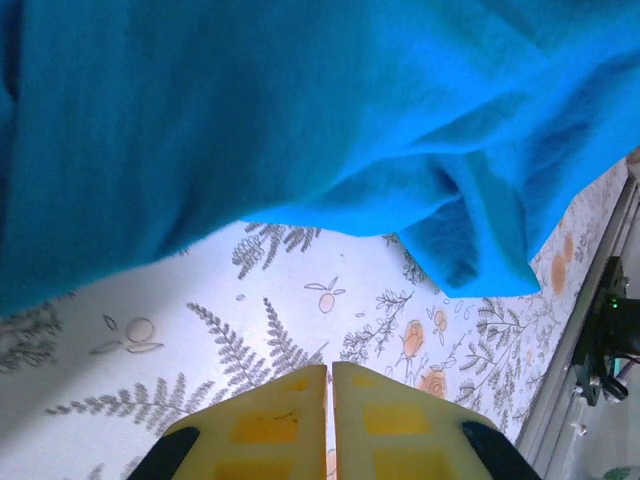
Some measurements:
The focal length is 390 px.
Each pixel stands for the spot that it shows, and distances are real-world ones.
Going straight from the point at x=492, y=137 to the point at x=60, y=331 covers 16 centimetres.
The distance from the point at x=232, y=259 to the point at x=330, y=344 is 6 centimetres.
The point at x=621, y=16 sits 15 centimetres from the camera.
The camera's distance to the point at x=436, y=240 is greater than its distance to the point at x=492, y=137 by 3 centimetres.
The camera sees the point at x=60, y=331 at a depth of 10 centimetres.
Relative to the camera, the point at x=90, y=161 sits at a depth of 9 centimetres.
